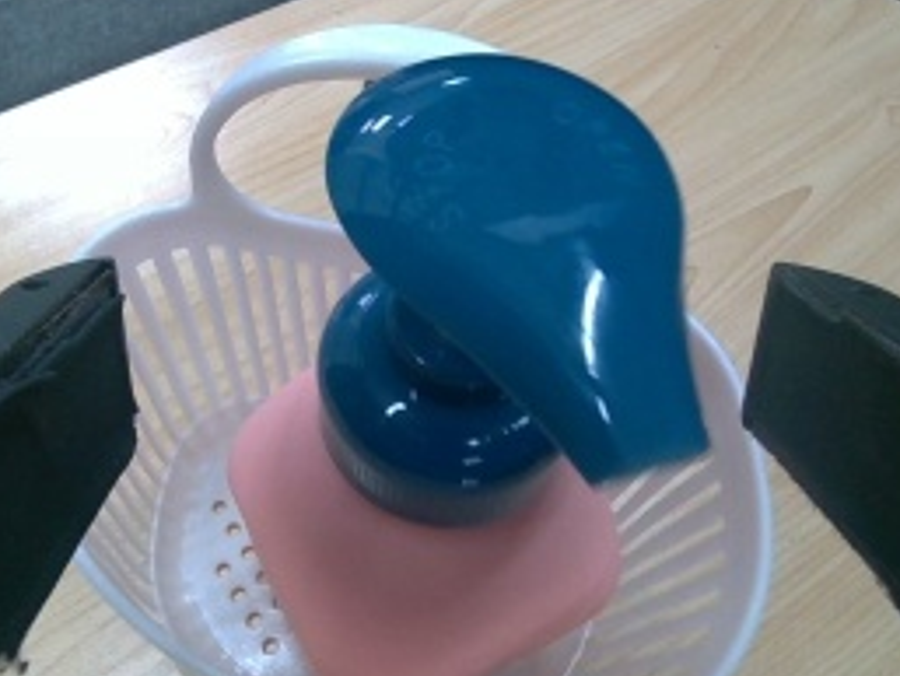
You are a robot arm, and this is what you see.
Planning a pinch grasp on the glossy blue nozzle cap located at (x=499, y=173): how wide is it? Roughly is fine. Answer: About 27 millimetres, judging by the image.
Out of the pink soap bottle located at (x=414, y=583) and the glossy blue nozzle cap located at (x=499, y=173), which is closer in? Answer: Looks like the glossy blue nozzle cap.
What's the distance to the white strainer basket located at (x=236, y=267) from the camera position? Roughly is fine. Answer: 178 millimetres, roughly.
